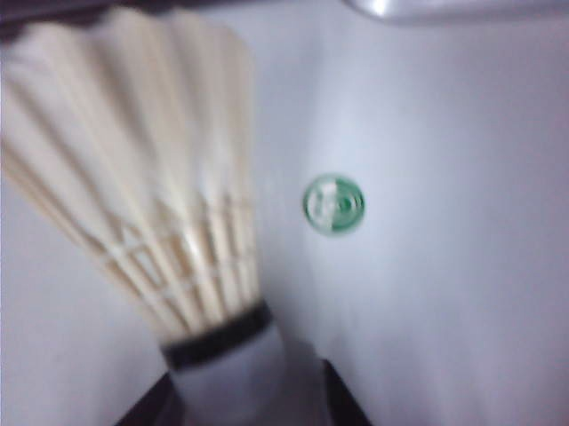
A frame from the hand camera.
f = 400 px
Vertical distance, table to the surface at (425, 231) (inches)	0
